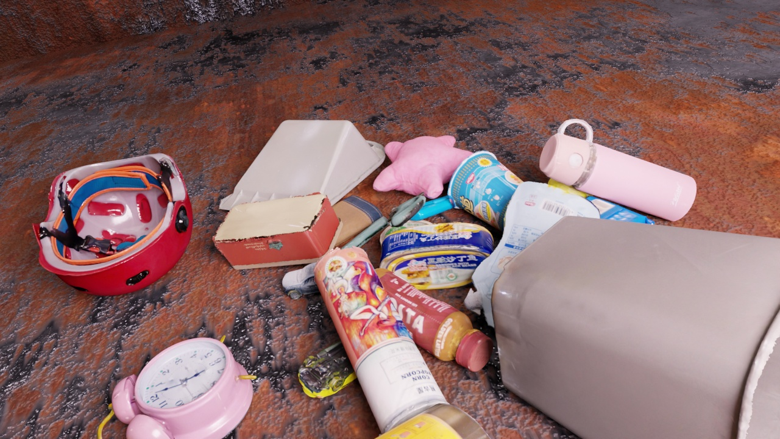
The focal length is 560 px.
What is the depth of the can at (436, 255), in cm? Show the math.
Opposite edges: (381, 245), (493, 249)
True span across the line of sight ≈ 14.4 cm
Span in the image = √((493 − 381)² + (249 − 245)²) = 112 px
Depth = focal length × true span ÷ span in the image = 560 × 14.4 ÷ 112 = 72.0 cm
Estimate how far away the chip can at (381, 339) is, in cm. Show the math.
Opposite edges: (334, 249), (412, 417)
True span across the line of sight ≈ 19.4 cm
Span in the image = √((412 − 334)² + (417 − 249)²) = 185 px
Depth = focal length × true span ÷ span in the image = 560 × 19.4 ÷ 185 = 58.7 cm
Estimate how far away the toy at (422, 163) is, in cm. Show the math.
Opposite edges: (385, 153), (472, 153)
True span across the line of sight ≈ 14.3 cm
Span in the image = 472 − 385 = 87 px
Depth = focal length × true span ÷ span in the image = 560 × 14.3 ÷ 87 = 92.0 cm
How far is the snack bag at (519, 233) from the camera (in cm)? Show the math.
Opposite edges: (577, 191), (465, 305)
True span across the line of sight ≈ 18.7 cm
Span in the image = √((577 − 465)² + (305 − 191)²) = 160 px
Depth = focal length × true span ÷ span in the image = 560 × 18.7 ÷ 160 = 65.5 cm
